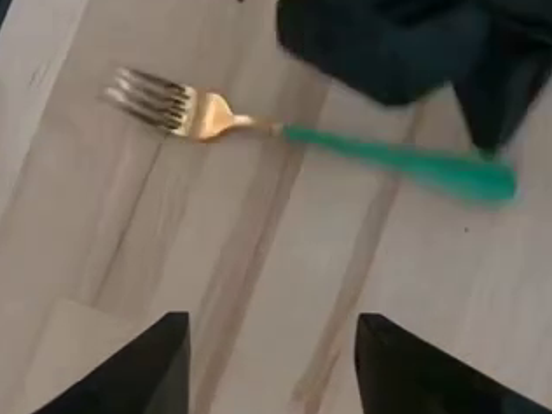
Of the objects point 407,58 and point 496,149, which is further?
point 496,149

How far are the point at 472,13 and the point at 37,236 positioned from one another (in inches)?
9.07

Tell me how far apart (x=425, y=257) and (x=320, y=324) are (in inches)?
2.28

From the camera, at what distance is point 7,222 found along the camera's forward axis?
0.951ft

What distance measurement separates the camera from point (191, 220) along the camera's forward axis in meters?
0.282

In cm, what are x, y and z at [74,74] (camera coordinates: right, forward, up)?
(-11.0, 30.2, 7.2)

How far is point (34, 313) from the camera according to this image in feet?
0.917

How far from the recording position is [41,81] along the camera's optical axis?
30.3cm

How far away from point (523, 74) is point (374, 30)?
10.1 centimetres

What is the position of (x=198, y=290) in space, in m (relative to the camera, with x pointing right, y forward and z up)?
(-0.039, 0.275, -0.042)

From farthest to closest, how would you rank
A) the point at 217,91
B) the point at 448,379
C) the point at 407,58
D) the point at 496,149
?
the point at 217,91, the point at 496,149, the point at 407,58, the point at 448,379

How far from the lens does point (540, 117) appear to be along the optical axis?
0.279 metres

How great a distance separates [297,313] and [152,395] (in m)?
0.206

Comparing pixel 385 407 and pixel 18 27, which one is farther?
pixel 18 27

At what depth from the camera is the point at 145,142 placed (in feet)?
0.957

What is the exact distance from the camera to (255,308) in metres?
0.272

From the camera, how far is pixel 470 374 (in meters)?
0.082

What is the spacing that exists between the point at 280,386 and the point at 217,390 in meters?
0.030

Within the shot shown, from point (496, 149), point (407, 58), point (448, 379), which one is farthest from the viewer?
point (496, 149)

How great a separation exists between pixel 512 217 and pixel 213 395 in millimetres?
163

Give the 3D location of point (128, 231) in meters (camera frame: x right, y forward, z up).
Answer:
(-0.076, 0.284, -0.013)

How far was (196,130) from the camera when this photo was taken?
0.289 metres

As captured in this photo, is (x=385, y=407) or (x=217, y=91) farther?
(x=217, y=91)
